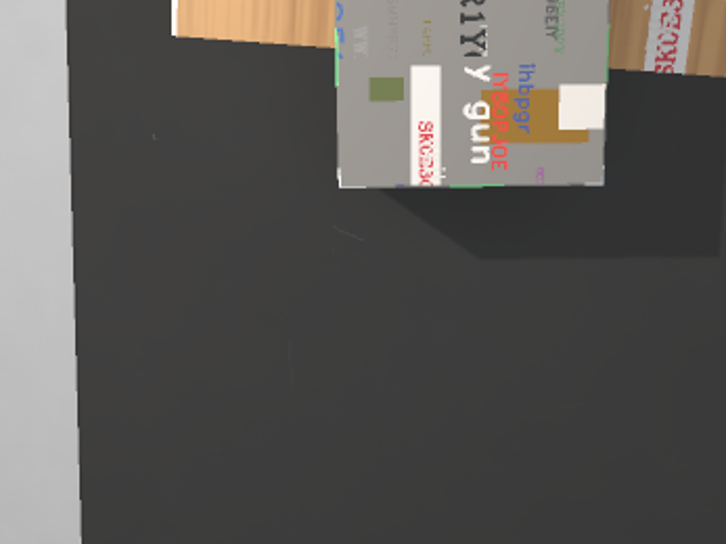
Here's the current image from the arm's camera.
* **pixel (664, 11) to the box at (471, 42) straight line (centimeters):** 12
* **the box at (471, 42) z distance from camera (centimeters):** 35
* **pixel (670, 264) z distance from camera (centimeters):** 45
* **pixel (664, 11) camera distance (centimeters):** 43
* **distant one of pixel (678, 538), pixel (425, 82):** pixel (678, 538)
